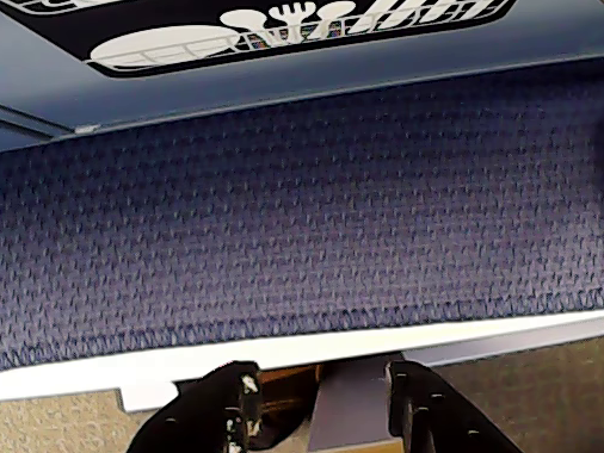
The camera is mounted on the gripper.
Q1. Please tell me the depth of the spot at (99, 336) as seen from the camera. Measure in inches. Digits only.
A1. 11.0

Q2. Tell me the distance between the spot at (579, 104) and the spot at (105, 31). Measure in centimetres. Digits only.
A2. 15.9

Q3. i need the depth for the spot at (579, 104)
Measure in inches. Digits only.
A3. 10.2

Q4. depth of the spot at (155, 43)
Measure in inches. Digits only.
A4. 7.9

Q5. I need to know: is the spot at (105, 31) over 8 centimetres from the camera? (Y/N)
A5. Y

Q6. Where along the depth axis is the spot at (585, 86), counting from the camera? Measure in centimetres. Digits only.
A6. 25.9

